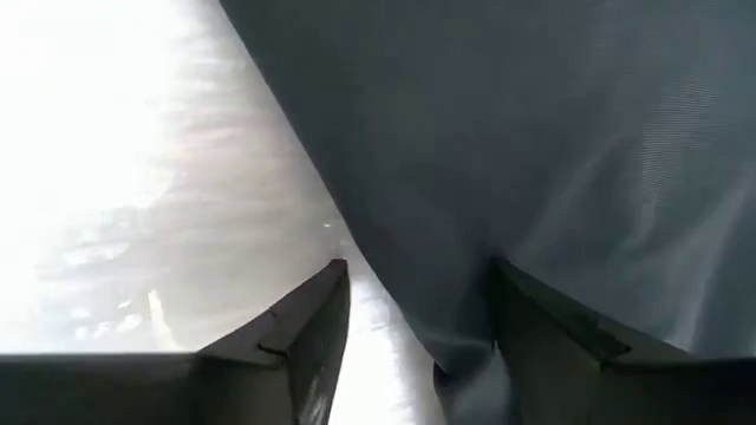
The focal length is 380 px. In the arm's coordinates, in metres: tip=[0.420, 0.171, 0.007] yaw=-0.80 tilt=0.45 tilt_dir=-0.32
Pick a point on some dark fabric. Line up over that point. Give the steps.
Dark fabric: pixel (526, 129)
Spot straight below the gripper: (416, 278)
Offset right in the picture: about 0.033 m
Offset up in the picture: about 0.042 m
Picture right, in the arm's axes = (cos(yaw), sin(yaw)) = (cos(-0.80), sin(-0.80)) = (0.697, -0.717)
Picture up, in the arm's axes = (-sin(yaw), cos(yaw)) = (0.717, 0.697)
Move = offset right * picture right + offset up * picture up = 0.033 * (0.697, -0.717) + 0.042 * (0.717, 0.697) = (0.053, 0.006) m
Goal = tip + move = (0.420, 0.171) + (0.053, 0.006) = (0.473, 0.177) m
Distance to move = sqrt(0.053^2 + 0.006^2) = 0.053 m
Lined up to begin with (within 0.02 m)? 0.053 >= 0.02, so no
